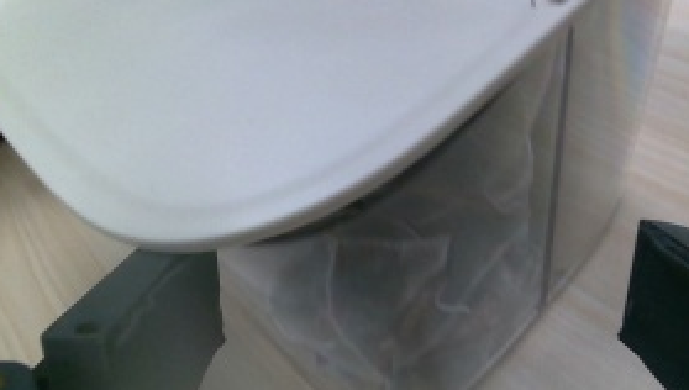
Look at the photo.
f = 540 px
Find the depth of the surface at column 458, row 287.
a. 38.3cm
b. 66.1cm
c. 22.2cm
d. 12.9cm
d. 12.9cm
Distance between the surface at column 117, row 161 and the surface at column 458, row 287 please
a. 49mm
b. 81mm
b. 81mm
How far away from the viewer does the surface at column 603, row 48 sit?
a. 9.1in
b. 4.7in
b. 4.7in
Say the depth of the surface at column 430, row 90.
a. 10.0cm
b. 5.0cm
a. 10.0cm
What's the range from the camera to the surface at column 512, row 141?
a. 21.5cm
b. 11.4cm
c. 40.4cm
b. 11.4cm
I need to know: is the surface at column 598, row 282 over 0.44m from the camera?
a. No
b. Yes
a. No
